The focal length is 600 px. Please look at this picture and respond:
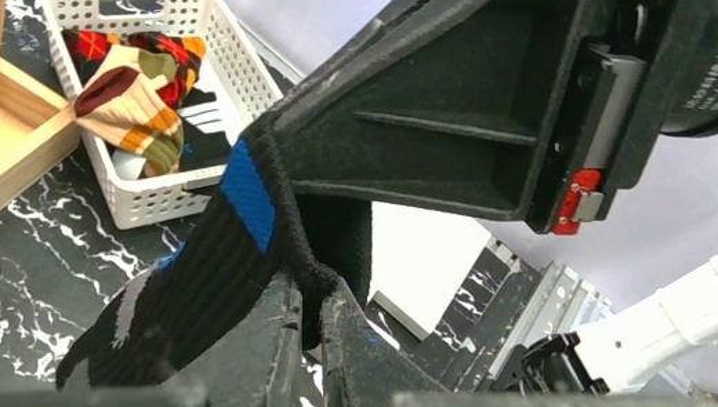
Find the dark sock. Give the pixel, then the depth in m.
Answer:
(189, 295), 0.167 m

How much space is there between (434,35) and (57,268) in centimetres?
48.8

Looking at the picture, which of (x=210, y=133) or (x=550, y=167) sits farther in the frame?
(x=210, y=133)

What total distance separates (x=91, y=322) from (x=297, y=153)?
42.8 centimetres

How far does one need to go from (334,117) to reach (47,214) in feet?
1.62

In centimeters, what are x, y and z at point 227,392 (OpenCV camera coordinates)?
(-1.7, 2.4, 7.4)

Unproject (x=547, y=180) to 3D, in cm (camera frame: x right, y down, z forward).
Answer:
(5.0, -0.6, 16.4)

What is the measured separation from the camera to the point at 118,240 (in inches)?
22.54

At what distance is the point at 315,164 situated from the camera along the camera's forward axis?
16.3 centimetres

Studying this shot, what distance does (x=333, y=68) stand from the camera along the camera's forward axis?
0.16m

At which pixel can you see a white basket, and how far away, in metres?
(162,6), 0.744 metres

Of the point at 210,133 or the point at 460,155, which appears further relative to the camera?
the point at 210,133

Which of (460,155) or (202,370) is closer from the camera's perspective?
(202,370)

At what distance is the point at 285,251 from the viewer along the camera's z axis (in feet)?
0.47

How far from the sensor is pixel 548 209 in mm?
163

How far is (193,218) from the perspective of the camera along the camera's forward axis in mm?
632

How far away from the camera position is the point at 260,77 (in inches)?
26.96

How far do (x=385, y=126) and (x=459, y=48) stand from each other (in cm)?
2.7

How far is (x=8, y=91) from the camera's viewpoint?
58.3 cm
